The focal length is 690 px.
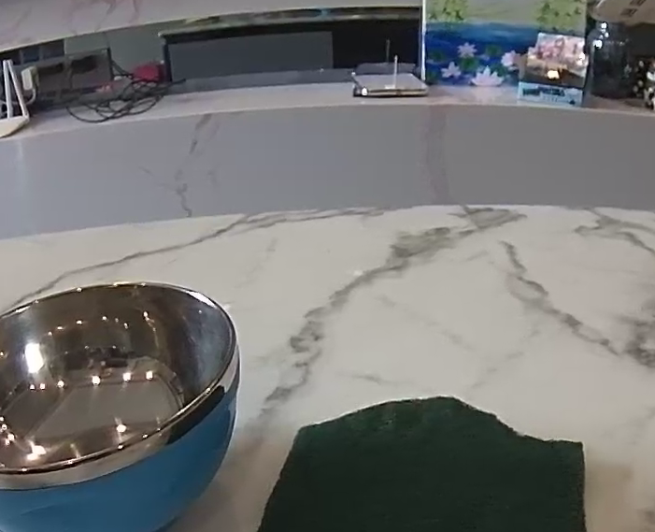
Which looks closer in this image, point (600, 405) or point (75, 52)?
point (600, 405)

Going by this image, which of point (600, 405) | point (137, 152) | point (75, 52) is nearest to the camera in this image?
point (600, 405)

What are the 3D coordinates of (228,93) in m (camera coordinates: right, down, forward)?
(-0.246, -0.438, 1.712)

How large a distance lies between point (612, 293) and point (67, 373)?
0.345 metres

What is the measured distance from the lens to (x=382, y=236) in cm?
54.4

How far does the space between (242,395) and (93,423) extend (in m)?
0.100

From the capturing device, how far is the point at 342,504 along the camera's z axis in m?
0.271

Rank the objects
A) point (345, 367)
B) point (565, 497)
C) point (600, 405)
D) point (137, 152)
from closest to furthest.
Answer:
1. point (565, 497)
2. point (600, 405)
3. point (345, 367)
4. point (137, 152)

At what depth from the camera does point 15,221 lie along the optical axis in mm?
1609

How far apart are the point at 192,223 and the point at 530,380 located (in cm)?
33.8

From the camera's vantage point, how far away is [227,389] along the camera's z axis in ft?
0.806

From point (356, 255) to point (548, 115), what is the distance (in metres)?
1.125

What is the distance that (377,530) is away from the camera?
25.6 centimetres

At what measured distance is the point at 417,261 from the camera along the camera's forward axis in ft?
1.649

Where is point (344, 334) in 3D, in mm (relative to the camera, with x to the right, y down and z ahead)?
(10, 40, 411)

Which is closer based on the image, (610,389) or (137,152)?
(610,389)

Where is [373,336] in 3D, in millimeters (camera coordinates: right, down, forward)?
(27, 41, 409)

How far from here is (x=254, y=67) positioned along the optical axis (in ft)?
5.825

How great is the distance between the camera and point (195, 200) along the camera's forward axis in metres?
1.593

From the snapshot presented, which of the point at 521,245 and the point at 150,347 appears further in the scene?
the point at 521,245

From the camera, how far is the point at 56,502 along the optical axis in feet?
0.691

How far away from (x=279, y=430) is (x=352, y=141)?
125.3 centimetres

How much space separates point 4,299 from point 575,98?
1337mm
